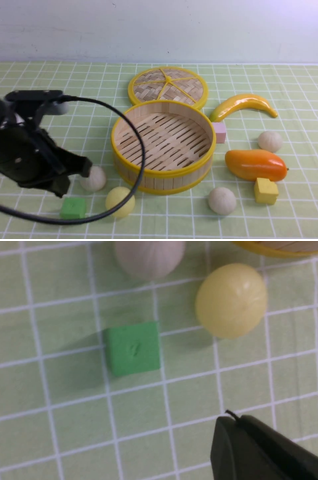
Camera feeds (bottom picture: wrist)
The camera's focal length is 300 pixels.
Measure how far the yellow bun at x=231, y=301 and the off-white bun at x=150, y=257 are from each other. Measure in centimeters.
6.7 centimeters
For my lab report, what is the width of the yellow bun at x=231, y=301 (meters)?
0.055 meters
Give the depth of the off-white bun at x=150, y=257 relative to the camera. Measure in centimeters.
21.2 centimeters
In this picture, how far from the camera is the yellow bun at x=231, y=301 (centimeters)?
21.9 centimeters
